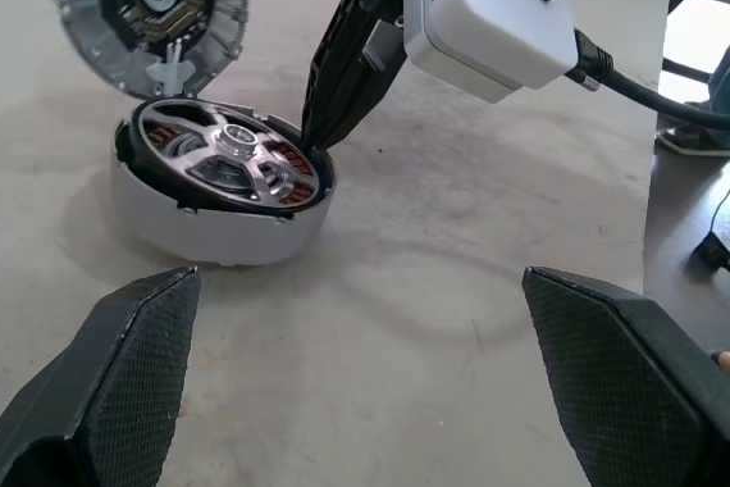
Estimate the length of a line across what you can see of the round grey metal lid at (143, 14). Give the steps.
Physical size ~ 7.4 cm
Edge pixels: (60, 14), (247, 14)
Apparent size = 247 - 60 = 187 px
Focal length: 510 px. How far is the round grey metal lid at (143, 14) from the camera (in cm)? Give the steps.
Distance from the camera = focal length * physical size / apparent size = 510 * 7.4 / 187 = 20.2 cm
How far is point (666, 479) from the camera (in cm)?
6.2
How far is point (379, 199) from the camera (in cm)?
25.7
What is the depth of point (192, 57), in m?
0.223
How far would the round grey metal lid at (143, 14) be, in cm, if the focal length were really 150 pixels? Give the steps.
Distance from the camera = focal length * physical size / apparent size = 150 * 7.4 / 187 = 5.9 cm
